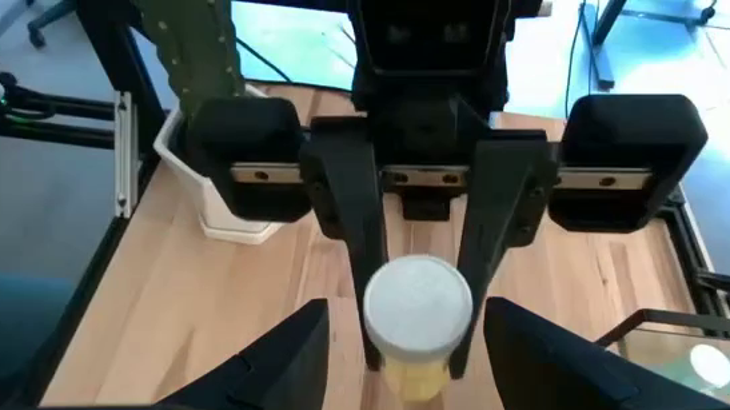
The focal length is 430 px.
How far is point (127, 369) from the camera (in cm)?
44.4
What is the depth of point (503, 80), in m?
0.17
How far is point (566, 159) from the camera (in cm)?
16.4
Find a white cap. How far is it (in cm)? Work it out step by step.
Location: (419, 305)
Edges: (363, 309), (471, 309)
Apparent size = 471 - 363 = 108 px
Actual size ~ 2.6 cm
Depth = focal length * actual size / apparent size = 430 * 2.6 / 108 = 10.4 cm
